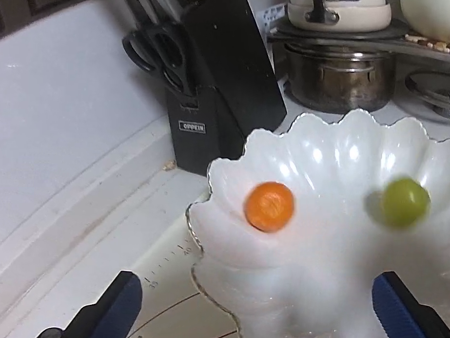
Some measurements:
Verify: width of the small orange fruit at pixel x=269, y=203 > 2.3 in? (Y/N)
N
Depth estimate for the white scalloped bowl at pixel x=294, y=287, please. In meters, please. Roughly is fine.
It's roughly 0.24 m from the lens.
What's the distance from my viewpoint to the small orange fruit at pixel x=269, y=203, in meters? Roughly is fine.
0.28 m from the camera.
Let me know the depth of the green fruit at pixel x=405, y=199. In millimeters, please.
Looks like 254 mm.
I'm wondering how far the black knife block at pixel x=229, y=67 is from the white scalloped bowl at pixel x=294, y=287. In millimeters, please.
They're about 236 mm apart.
